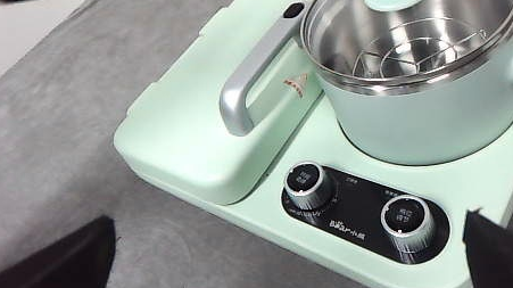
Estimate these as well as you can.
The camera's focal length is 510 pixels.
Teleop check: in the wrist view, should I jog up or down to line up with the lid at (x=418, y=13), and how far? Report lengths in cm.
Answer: up: 0.4 cm
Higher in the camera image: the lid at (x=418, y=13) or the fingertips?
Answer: the lid at (x=418, y=13)
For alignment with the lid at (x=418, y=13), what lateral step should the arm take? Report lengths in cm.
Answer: right: 8.9 cm
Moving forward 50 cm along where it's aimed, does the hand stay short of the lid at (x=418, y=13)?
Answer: nope
